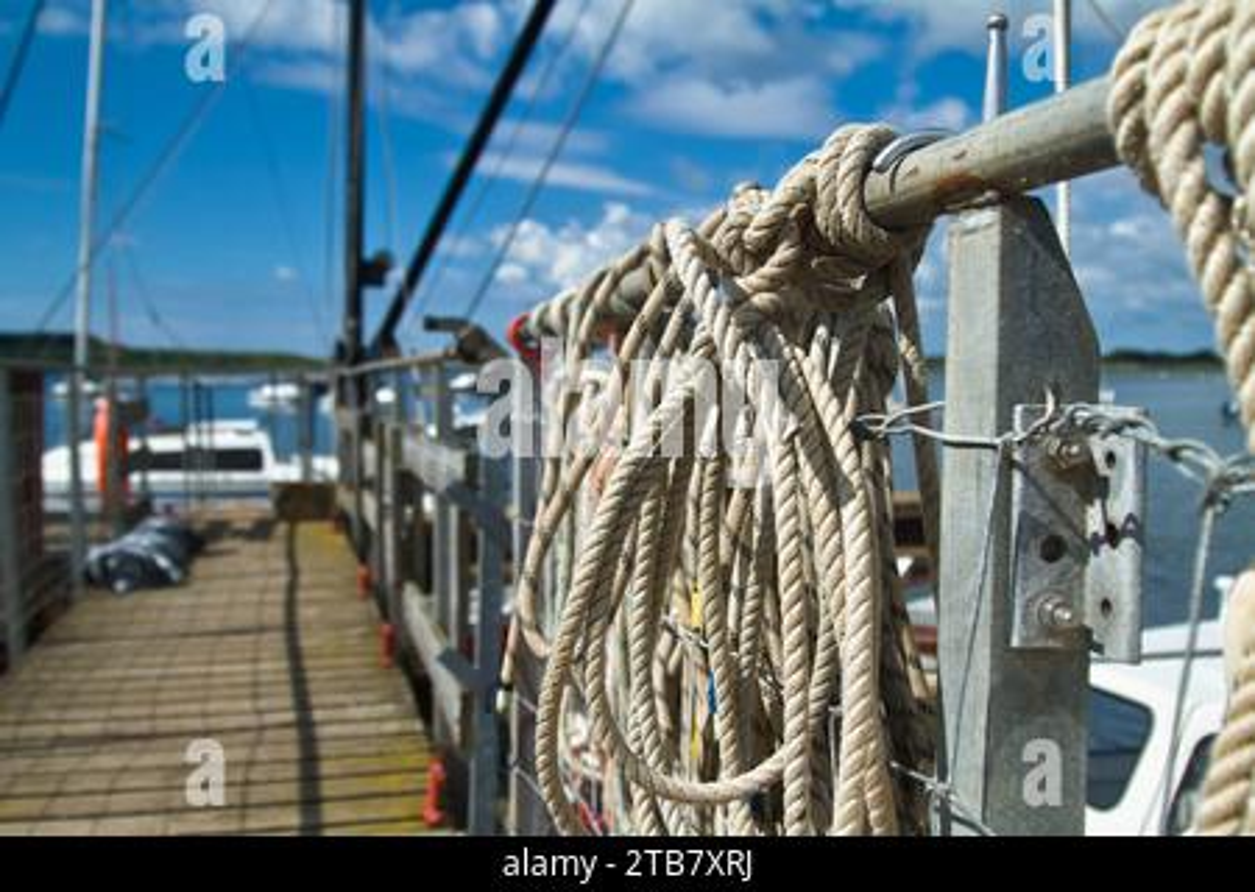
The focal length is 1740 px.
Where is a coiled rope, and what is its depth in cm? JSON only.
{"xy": [740, 539], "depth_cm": 131.2}
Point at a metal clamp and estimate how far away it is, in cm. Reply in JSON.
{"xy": [1077, 539], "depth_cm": 100.0}
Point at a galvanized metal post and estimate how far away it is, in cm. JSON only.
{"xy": [977, 528], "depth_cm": 102.7}
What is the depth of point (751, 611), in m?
1.267
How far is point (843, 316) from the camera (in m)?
1.221
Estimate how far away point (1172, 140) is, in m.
0.863
